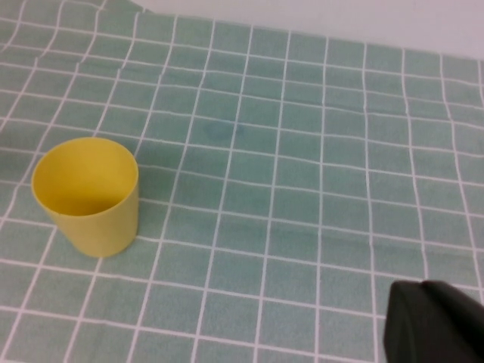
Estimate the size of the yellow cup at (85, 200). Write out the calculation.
Physical size: about 9.7 cm
Opposite edges: (85, 138), (85, 253)
Apparent size = 253 - 138 = 115 px
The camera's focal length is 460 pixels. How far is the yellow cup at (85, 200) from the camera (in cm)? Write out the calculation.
Depth = focal length * physical size / apparent size = 460 * 9.7 / 115 = 38.8 cm
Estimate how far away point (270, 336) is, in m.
0.37
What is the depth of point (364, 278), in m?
0.41
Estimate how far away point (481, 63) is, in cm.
59.1
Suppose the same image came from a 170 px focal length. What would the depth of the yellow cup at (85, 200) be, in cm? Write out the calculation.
Depth = focal length * physical size / apparent size = 170 * 9.7 / 115 = 14.3 cm
